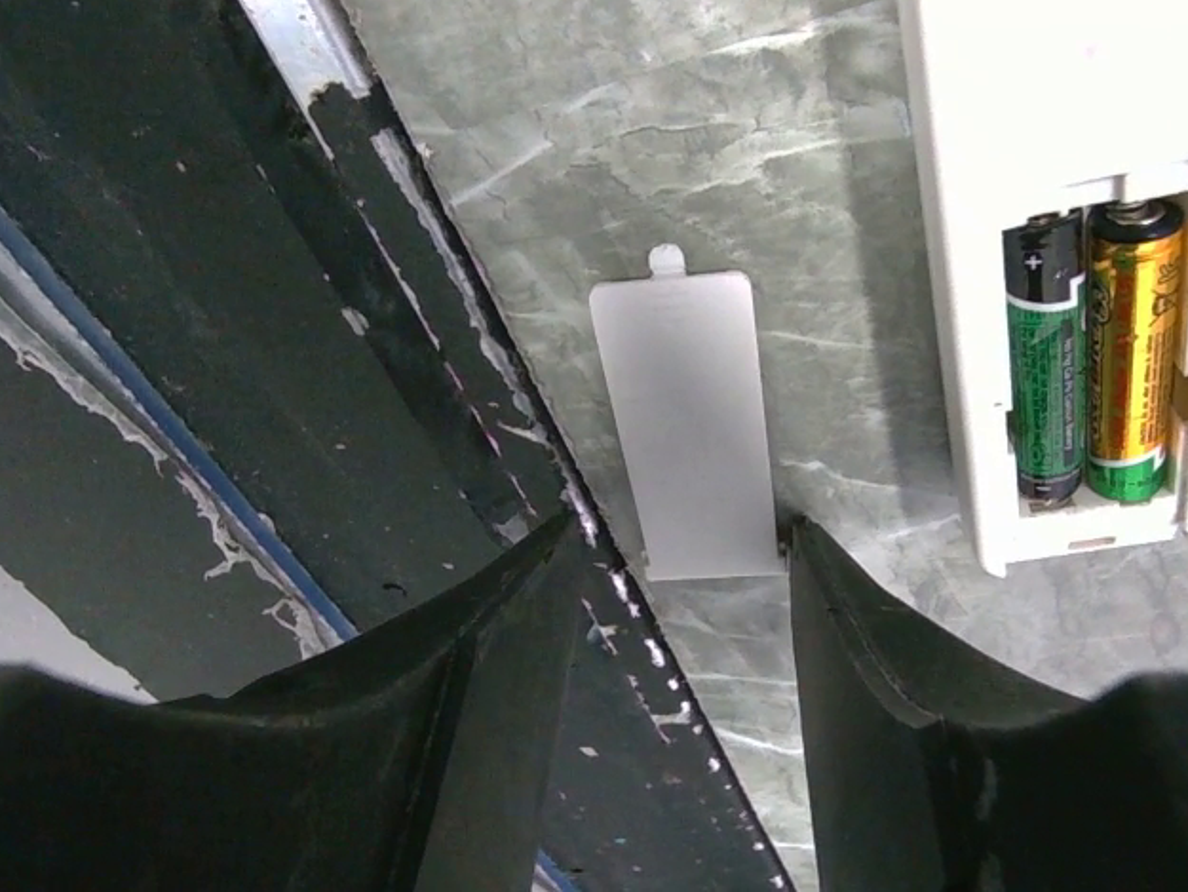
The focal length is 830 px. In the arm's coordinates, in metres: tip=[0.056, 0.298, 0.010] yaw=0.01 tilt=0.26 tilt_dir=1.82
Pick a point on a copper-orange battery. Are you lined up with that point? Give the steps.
Copper-orange battery: at (1139, 231)
Going straight down, the gripper lands at: (683, 526)
Offset right in the picture ≈ 0.057 m
Offset up in the picture ≈ 0.065 m
Picture right, in the arm's axes = (cos(yaw), sin(yaw)) = (cos(0.01), sin(0.01)) = (1.000, 0.010)
Picture up, in the arm's axes = (-sin(yaw), cos(yaw)) = (-0.010, 1.000)
Move = offset right × picture right + offset up × picture up = 0.057 × (1.000, 0.010) + 0.065 × (-0.010, 1.000) = (0.056, 0.066) m
New position = tip + move = (0.056, 0.298) + (0.056, 0.066) = (0.112, 0.364) m
Length of the move = √(0.056² + 0.066²) = 0.087 m
Lined up (within 0.02 m)? 0.087 ≥ 0.02, so no
